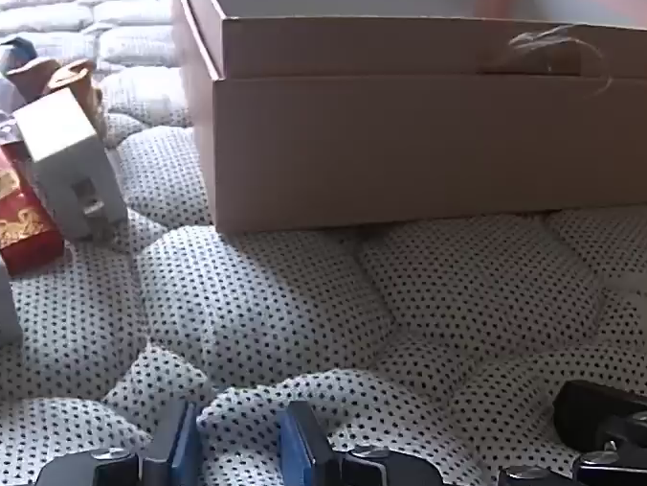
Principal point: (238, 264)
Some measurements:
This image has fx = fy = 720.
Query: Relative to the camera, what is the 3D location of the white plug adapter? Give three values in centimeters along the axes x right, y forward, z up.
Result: (-5.0, 21.4, 2.6)
